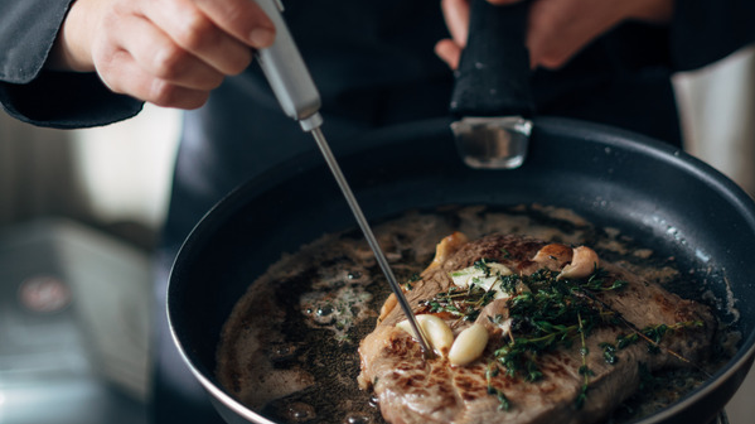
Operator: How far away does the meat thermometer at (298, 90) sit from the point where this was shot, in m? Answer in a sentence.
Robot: The distance from the camera to the meat thermometer at (298, 90) is 0.483 meters.
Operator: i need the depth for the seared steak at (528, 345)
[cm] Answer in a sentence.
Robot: Along the camera's viewing axis, the seared steak at (528, 345) is 53.0 centimeters out.
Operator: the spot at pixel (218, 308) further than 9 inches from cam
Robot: Yep.
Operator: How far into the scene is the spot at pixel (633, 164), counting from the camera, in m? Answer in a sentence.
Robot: From the viewpoint of this photo, the spot at pixel (633, 164) is 0.642 meters away.
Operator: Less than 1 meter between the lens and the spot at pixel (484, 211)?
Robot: Yep.
